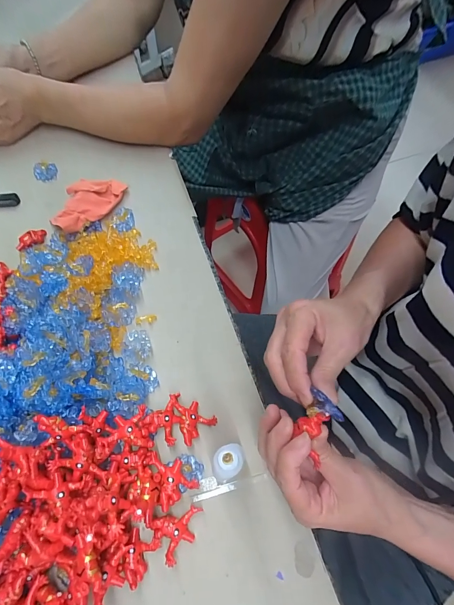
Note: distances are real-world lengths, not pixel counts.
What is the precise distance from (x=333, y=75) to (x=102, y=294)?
450 mm

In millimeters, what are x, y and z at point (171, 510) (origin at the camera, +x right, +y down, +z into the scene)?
(-51, 191, 261)

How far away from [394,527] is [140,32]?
779 mm

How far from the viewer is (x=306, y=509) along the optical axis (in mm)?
221

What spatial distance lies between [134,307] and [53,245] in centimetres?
15.1

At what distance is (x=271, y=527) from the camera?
262 millimetres

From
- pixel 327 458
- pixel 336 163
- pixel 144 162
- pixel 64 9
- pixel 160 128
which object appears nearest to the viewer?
pixel 327 458

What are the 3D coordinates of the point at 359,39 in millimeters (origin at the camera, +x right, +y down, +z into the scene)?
(172, -348, 493)

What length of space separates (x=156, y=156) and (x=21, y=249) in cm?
23.6

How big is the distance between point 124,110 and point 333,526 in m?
0.518

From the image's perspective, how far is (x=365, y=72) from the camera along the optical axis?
52.3 centimetres

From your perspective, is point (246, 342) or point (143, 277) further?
point (246, 342)

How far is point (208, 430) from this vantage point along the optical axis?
0.986ft

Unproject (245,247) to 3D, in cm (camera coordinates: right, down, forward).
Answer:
(5.9, -20.0, 124.6)

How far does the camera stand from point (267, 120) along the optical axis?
57.0 cm

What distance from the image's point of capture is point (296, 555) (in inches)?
9.96

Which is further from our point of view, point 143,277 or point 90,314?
point 143,277

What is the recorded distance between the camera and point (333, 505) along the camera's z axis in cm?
22.9

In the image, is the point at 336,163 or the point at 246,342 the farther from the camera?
the point at 336,163

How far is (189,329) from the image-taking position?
349 millimetres

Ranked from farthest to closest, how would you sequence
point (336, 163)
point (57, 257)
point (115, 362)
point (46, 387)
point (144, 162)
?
point (336, 163) > point (144, 162) > point (57, 257) > point (115, 362) > point (46, 387)

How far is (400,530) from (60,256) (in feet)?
1.411

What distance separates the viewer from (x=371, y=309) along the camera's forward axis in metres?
0.294
